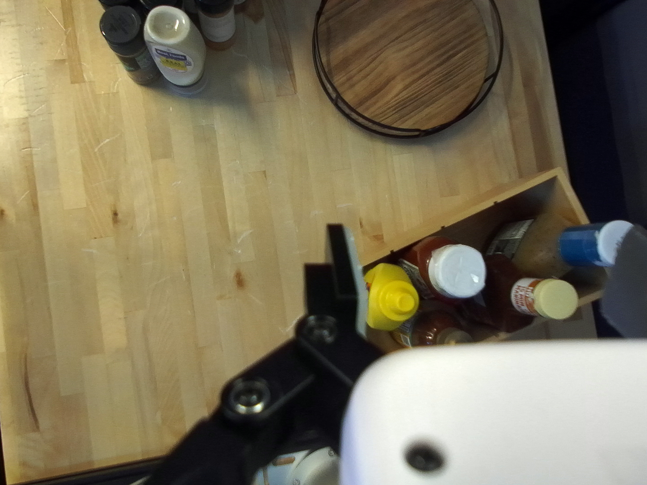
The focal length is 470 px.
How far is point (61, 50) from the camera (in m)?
0.594
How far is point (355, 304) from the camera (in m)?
0.122
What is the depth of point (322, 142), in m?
0.614
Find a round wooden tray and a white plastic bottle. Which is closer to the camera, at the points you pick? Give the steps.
Round wooden tray: pixel (407, 71), depth ≈ 60.3 cm
White plastic bottle: pixel (173, 37), depth ≈ 47.8 cm
Compare the depths: 47.8 < 60.3
Closer: white plastic bottle
